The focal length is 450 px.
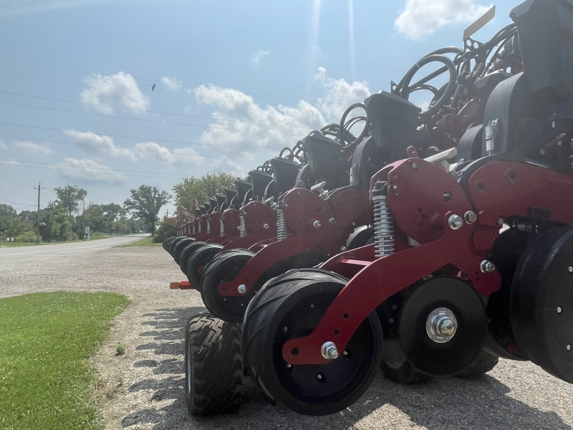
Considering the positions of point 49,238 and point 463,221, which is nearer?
point 463,221

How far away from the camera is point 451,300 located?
2211 mm

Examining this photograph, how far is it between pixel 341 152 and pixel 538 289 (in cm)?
443

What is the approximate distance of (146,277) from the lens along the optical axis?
1402 cm

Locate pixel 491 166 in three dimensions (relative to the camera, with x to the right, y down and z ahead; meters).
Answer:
(1.13, -0.27, 2.46)

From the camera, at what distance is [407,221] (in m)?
2.38

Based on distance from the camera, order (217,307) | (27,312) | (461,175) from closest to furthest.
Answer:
(461,175) → (217,307) → (27,312)

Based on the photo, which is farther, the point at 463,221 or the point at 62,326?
the point at 62,326

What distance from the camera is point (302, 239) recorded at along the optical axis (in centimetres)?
420

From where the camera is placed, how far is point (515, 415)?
12.0ft

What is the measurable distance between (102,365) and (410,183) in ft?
14.0

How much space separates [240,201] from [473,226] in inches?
375

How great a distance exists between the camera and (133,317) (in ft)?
25.8

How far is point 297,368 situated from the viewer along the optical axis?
2.06 metres

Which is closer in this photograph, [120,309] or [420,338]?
[420,338]

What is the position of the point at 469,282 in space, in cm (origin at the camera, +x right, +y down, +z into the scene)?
(95, 35, 232)

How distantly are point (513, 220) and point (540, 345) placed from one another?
2.56ft

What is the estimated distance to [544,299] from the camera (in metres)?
2.19

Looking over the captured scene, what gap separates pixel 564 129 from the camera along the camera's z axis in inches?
114

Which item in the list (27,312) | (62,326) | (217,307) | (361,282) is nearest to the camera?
(361,282)

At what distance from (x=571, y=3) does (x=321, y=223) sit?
8.28 feet

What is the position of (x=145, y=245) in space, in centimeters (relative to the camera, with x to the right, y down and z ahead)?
(-1271, 275, 4022)

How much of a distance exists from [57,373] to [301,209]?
9.84 feet
